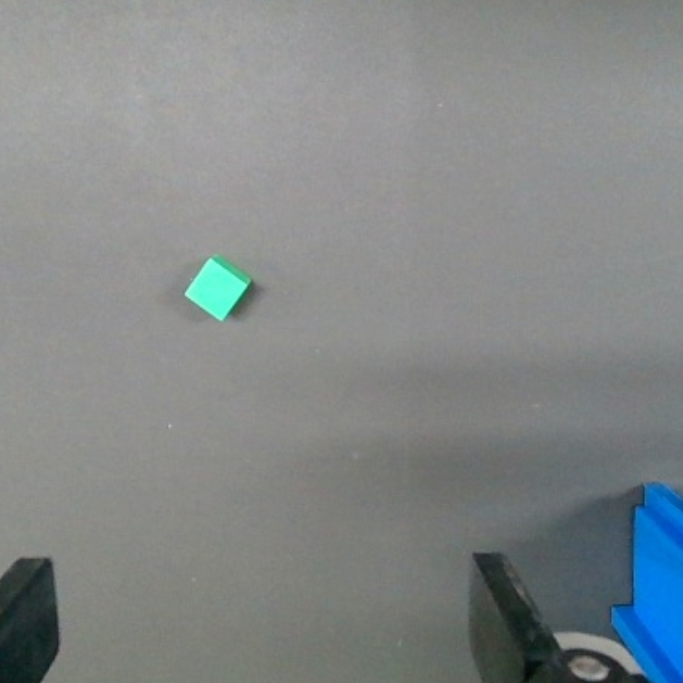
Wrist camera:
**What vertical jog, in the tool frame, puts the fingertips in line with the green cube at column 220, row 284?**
up 0.066 m

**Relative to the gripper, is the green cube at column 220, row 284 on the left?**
yes

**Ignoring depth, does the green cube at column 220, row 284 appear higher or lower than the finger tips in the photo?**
higher

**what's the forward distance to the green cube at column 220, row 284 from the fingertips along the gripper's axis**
about 0.388 m

